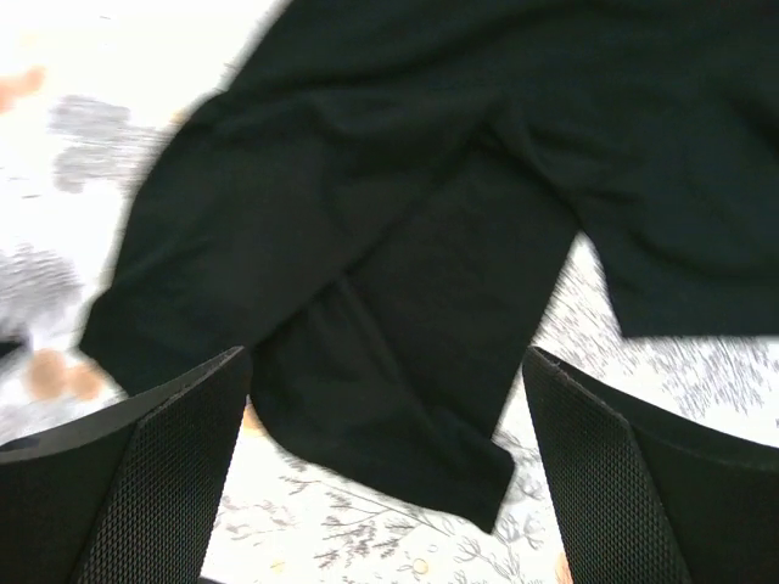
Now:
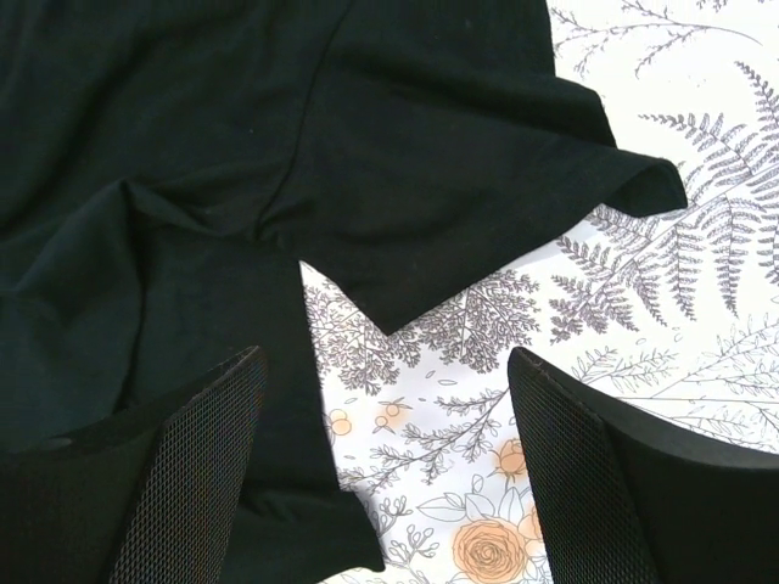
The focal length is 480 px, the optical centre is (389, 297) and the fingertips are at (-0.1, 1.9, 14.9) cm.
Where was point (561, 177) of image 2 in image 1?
out of view
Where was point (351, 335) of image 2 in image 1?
[586, 323]
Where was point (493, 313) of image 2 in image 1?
[727, 371]
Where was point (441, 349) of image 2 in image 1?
[659, 376]
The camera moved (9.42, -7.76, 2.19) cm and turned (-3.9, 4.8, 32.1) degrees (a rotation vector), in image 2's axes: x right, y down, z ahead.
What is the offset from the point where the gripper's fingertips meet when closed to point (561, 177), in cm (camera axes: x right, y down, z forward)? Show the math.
In image 1: out of view, so can't triangulate
Depth ≈ 21.0 cm
Right of the camera = (x − centre x) × depth / focal length = (561 − 389) × 21.0 / 480 = 7.5 cm
Down from the camera = (y − centre y) × depth / focal length = (177 − 297) × 21.0 / 480 = -5.2 cm
Offset = (right, down, depth) − fingertips = (7.5, -5.2, 21.0) − (-0.1, 1.9, 14.9) = (7.6, -7.1, 6.1) cm
Would closing now pinch that exact spot? no
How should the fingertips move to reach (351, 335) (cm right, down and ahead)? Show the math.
In image 1: (586, 323)
Lens distortion: small
Without the rotation = (586, 323) rotated by (3.9, -4.8, -32.1) degrees = (519, 196)
Disparity in x = 519 − 351 = 168 px
Pixels from centre = 519 − 389 = 130 px
Depth = (focal length × move right − pixels from centre × move ahead) / disparity = (480 × 9.42 − 130 × 2.19) / 168 = (4521.6 − 284.7) / 168 = 4236.9 / 168 = 25.2 cm
Right of the camera = (x − centre x) × depth / focal length = (351 − 389) × 25.2 / 480 = -2.0 cm
Down from the camera = (y − centre y) × depth / focal length = (335 − 297) × 25.2 / 480 = 2.0 cm
Offset = (right, down, depth) − fingertips = (-2.0, 2.0, 25.2) − (-0.1, 1.9, 14.9) = (-1.9, 0.1, 10.3) cm
Would closing now pinch that exact spot? no
